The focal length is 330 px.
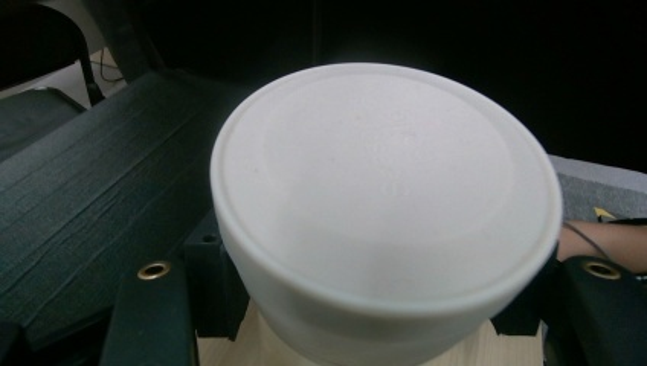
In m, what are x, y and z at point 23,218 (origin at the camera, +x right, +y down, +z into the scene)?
(-0.289, 0.035, 0.318)

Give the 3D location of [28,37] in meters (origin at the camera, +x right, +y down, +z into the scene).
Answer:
(-0.573, -0.283, 0.641)

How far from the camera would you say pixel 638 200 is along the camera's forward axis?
134.2 cm

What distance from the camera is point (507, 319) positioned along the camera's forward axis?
0.277 ft

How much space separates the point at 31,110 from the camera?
2.780 feet

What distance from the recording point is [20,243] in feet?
0.981

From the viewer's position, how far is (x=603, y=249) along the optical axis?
310 mm

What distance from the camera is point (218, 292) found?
0.085 metres

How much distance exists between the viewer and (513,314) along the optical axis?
84mm

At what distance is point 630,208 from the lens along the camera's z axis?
4.300ft

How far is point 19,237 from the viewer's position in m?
0.303
